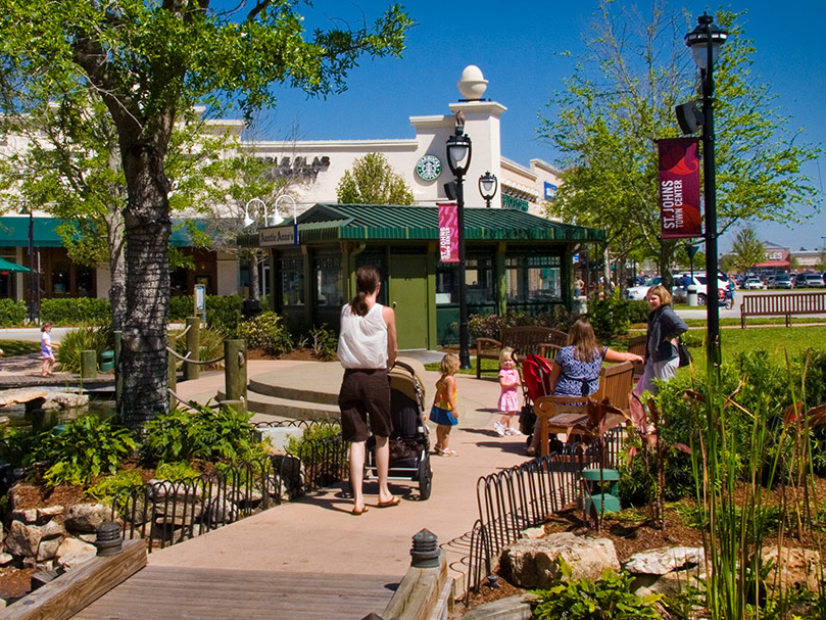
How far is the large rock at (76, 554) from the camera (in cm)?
707.8
